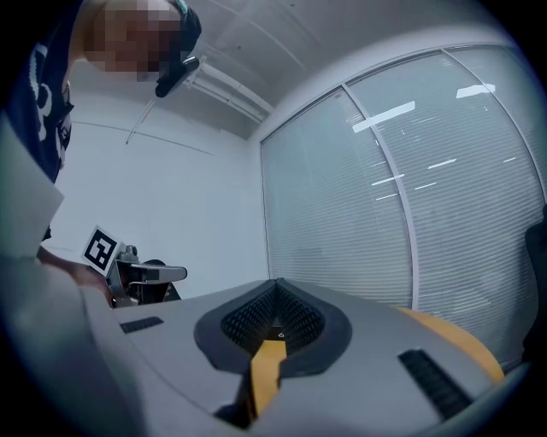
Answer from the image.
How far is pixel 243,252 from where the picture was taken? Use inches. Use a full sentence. Pixel 243,252 is at a depth of 51.1 in.
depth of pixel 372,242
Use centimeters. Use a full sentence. Pixel 372,242 has a depth from the camera of 64.9 cm.
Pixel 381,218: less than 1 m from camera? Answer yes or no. Yes.
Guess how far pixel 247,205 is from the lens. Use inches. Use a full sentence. The estimated depth of pixel 247,205 from the camera is 59.3 in.
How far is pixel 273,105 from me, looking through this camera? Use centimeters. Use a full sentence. Looking through the camera, pixel 273,105 is about 144.9 cm away.
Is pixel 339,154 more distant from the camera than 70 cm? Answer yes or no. Yes.
